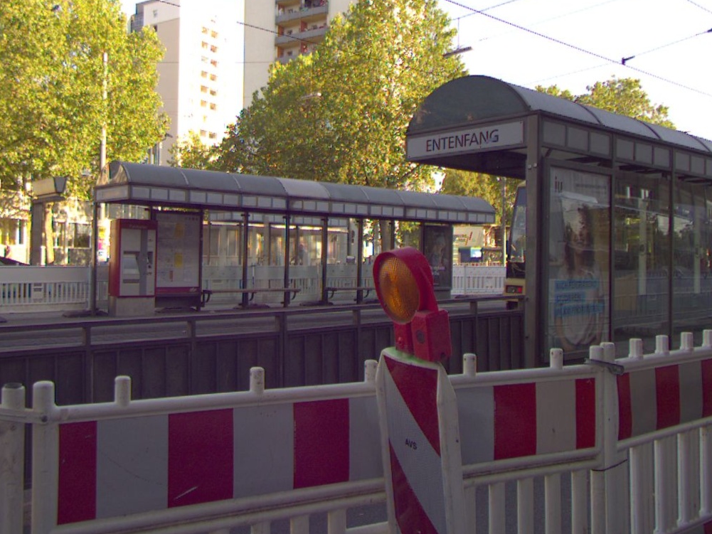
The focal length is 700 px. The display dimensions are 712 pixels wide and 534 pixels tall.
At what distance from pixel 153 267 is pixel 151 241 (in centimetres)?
89

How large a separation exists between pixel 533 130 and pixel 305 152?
4361 cm

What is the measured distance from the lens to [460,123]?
24.2ft

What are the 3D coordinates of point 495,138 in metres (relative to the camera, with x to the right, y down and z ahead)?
(1.34, -1.21, 7.08)

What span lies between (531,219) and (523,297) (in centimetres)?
71

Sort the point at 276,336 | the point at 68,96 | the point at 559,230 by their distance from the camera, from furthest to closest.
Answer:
the point at 68,96, the point at 559,230, the point at 276,336

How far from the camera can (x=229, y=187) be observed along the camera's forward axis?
16341mm

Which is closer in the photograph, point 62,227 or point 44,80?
point 44,80

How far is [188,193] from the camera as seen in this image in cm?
1391

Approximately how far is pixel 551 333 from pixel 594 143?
201 cm

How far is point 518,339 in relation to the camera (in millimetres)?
6851

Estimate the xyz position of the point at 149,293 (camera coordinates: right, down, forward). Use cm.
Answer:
(-438, 55, 1446)

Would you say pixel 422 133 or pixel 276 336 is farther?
pixel 422 133

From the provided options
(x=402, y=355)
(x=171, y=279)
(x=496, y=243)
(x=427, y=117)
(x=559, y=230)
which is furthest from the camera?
(x=171, y=279)

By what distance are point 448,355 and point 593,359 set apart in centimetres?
230

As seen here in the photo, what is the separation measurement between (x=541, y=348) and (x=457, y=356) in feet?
3.88

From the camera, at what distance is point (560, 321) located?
7.27 m

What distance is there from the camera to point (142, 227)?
14.3 m

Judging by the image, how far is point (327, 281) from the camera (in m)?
19.2

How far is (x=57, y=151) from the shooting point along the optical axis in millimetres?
32413

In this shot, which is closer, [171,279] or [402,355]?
[402,355]

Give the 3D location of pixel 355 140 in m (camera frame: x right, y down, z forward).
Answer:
(-0.13, -7.77, 44.91)

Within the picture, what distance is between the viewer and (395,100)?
4495cm
